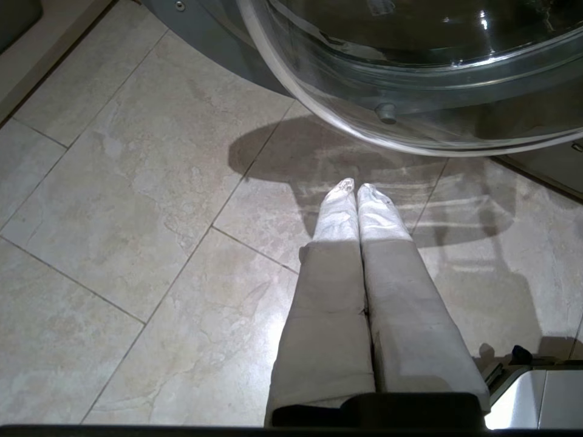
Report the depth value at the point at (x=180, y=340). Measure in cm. 69.8 centimeters.
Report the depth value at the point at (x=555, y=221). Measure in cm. 73.0 centimeters.
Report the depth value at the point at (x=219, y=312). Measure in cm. 71.1 centimeters.
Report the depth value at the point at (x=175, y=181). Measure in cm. 79.8 centimeters.
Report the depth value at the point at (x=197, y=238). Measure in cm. 75.8 centimeters.
